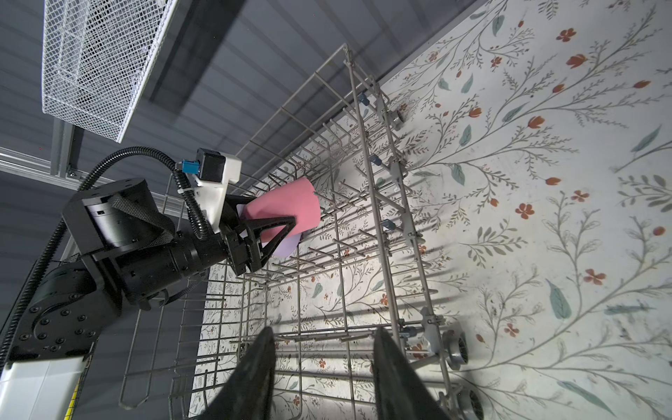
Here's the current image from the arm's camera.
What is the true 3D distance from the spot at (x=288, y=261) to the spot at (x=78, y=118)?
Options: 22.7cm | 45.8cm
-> 45.8cm
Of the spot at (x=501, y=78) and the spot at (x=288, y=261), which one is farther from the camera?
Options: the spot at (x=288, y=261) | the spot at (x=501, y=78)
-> the spot at (x=288, y=261)
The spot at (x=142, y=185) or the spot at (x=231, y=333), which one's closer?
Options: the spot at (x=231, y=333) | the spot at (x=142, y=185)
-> the spot at (x=142, y=185)
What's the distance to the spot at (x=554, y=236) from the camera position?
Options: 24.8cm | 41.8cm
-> 24.8cm
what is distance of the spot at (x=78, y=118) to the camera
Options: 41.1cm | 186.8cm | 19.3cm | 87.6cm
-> 41.1cm
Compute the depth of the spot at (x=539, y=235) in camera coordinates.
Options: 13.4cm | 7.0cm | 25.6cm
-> 25.6cm
